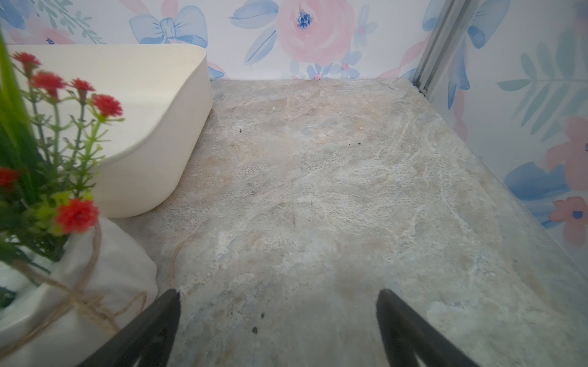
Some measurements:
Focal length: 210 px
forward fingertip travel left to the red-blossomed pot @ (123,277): 3.4 centimeters
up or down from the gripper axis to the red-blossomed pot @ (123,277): Down
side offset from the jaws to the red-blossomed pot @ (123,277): Left: 10.7 centimeters
